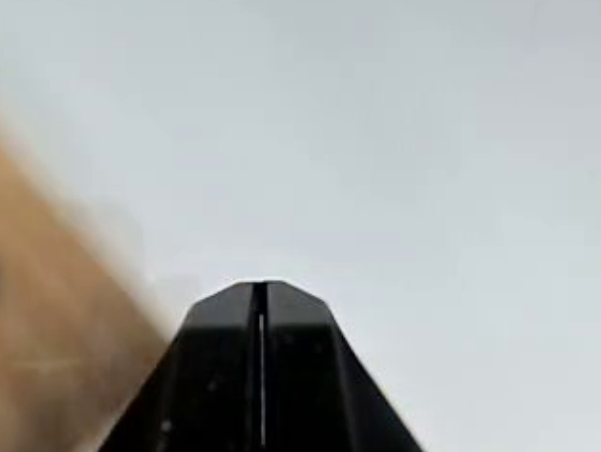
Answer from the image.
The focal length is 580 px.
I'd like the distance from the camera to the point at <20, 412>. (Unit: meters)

Estimated at 0.090 m.

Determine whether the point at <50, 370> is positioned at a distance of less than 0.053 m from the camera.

no

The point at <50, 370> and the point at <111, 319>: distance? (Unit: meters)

Somewhere around 0.013 m.

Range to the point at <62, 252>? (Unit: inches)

Roughly 4.3 in from the viewpoint.

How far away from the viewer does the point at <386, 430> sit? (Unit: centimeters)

Approximately 6.5 cm.

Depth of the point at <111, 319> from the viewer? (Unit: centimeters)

That's 10.3 cm.

